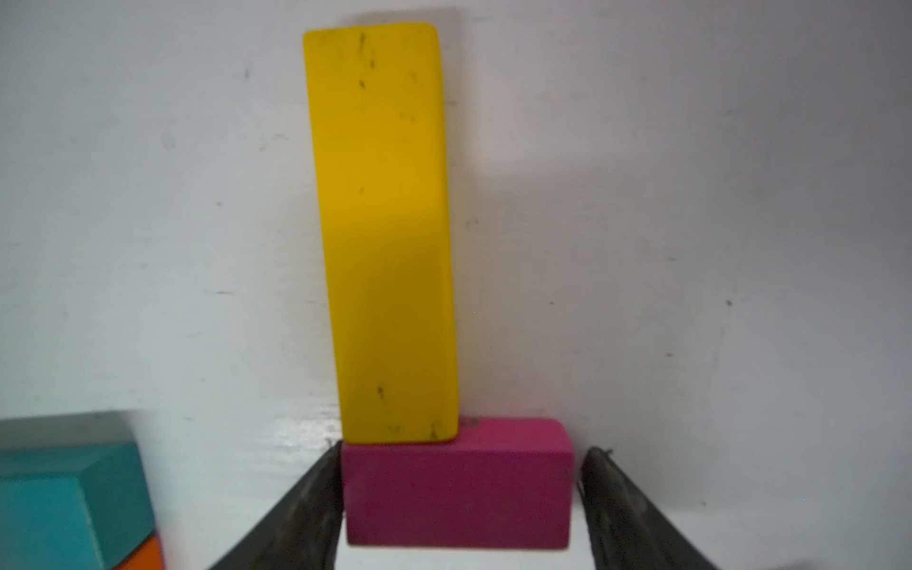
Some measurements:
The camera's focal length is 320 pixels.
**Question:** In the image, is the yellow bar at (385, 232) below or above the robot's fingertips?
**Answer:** In the image, the yellow bar at (385, 232) is above the robot's fingertips.

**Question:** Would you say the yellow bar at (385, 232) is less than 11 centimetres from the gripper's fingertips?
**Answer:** yes

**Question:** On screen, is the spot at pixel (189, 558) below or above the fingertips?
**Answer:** The spot at pixel (189, 558) appears below the fingertips in the 2D image.

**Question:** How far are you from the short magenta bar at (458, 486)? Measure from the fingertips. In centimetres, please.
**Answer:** Around 1.0 centimetres, I'd say.

